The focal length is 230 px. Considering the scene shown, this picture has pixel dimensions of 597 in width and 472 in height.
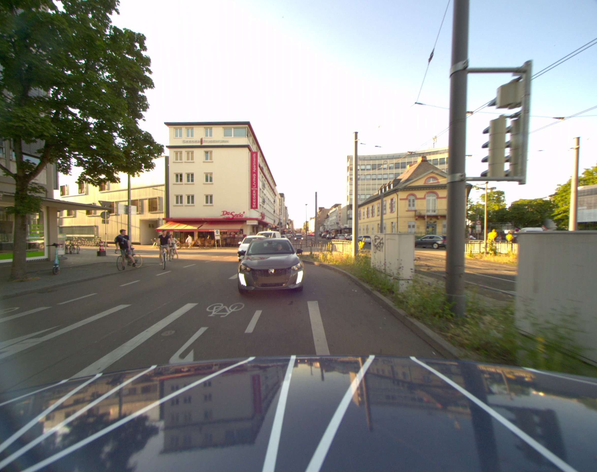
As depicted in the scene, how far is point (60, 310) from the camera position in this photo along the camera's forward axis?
17.6ft

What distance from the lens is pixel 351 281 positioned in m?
7.46

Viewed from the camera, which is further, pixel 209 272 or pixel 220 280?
pixel 209 272

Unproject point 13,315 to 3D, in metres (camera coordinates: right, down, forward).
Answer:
(-6.43, 1.80, 5.06)

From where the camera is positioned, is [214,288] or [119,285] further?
[119,285]

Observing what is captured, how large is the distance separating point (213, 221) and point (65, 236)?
16.4 meters

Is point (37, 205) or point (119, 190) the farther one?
point (119, 190)

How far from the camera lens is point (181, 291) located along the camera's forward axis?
7.00 m

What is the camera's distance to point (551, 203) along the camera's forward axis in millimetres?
62713

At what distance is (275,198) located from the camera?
65867 mm

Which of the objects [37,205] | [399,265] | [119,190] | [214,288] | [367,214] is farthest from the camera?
[367,214]

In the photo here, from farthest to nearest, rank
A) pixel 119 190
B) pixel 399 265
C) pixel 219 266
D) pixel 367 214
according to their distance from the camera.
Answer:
pixel 367 214, pixel 119 190, pixel 219 266, pixel 399 265

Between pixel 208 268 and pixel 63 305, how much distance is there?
19.9ft

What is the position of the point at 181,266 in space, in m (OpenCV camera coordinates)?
(-6.30, 1.63, 12.31)

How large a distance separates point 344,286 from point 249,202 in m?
25.0

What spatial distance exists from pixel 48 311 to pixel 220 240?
22.7 m

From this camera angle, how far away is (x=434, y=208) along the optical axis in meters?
41.7

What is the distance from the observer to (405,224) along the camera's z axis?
3817 centimetres

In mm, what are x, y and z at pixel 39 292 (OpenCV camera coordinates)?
(-7896, 1705, 6874)

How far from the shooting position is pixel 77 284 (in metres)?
7.97

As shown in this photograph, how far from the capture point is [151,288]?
7.51 m

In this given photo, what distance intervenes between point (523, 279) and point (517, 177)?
2.83m

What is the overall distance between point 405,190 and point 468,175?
37550mm
